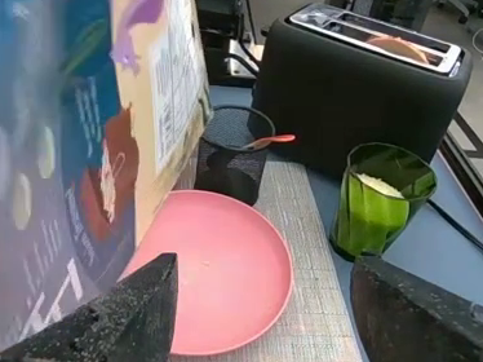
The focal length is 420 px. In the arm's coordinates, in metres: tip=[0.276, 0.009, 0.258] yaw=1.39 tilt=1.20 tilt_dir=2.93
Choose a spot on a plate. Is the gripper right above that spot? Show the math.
Plate: at (226, 243)
Where the gripper would land: below the image
Offset right in the image ~ 0.018 m
Offset up in the image ~ 0.241 m
Image right, in the arm's axes = (cos(yaw), sin(yaw)) = (cos(1.39), sin(1.39)) = (0.180, 0.984)
Image up, in the arm's axes = (-sin(yaw), cos(yaw)) = (-0.984, 0.180)
Move = offset right * image right + offset up * image up = 0.018 * (0.180, 0.984) + 0.241 * (-0.984, 0.180) = (-0.234, 0.061) m
Target = tip + move = (0.276, 0.009) + (-0.234, 0.061) = (0.042, 0.070) m
Distance to move = sqrt((-0.234)**2 + 0.061**2) = 0.242 m
Lined up (within 0.02 m)? 0.242 >= 0.02, so no
